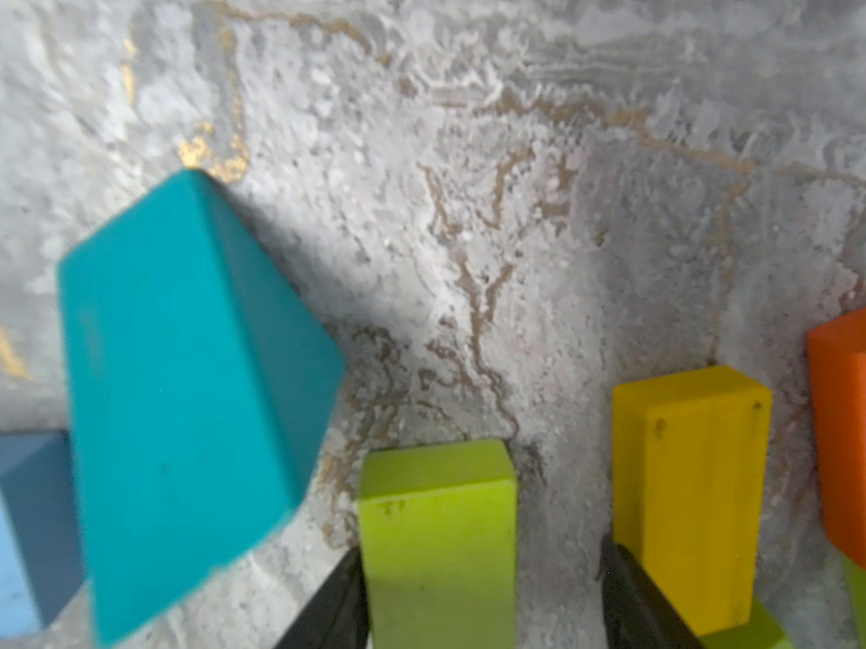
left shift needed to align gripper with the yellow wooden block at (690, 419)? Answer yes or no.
No
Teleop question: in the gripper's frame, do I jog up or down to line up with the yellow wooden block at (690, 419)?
Up
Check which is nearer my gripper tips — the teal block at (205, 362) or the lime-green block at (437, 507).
The lime-green block
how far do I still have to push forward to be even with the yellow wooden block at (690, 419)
About 0.4 inches
